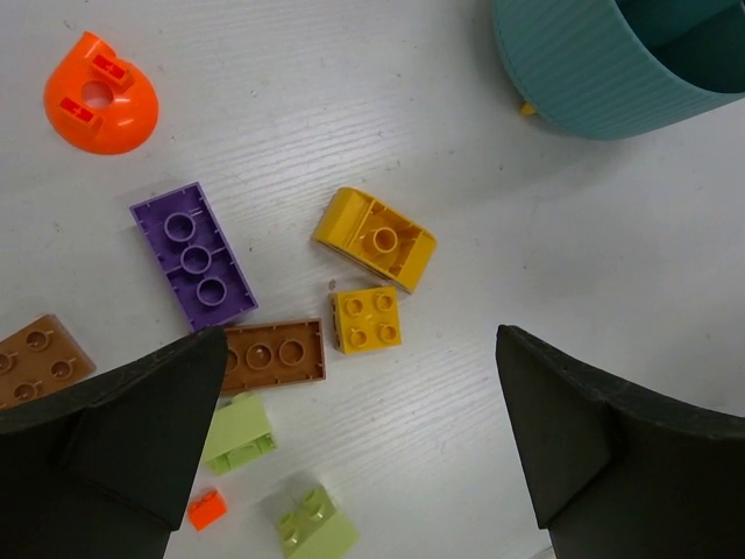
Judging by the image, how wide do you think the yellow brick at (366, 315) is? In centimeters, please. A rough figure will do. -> 3 cm
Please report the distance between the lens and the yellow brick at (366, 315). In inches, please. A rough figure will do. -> 9 in
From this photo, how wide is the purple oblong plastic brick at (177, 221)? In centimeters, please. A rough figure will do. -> 3 cm
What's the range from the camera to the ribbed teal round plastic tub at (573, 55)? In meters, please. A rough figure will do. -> 0.22 m
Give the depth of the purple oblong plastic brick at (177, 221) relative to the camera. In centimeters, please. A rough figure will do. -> 21 cm
